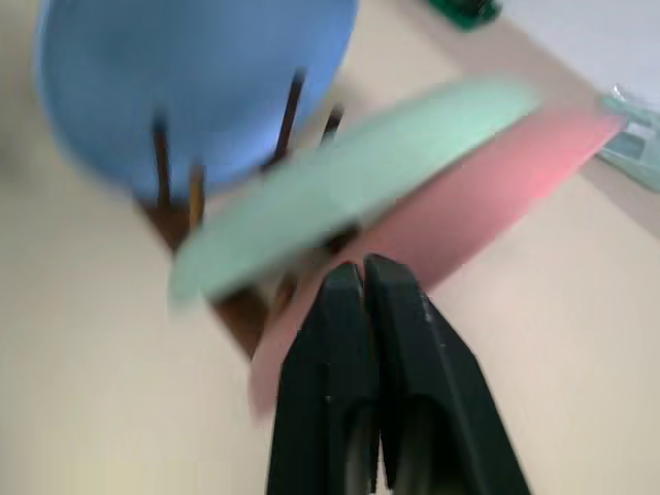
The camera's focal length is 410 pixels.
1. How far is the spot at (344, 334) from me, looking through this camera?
about 0.066 m
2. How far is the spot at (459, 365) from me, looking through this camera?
about 0.063 m
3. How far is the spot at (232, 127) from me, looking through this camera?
about 0.294 m
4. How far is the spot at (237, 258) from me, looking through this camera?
about 0.149 m
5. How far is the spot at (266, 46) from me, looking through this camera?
about 0.270 m
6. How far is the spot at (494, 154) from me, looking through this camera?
about 0.116 m
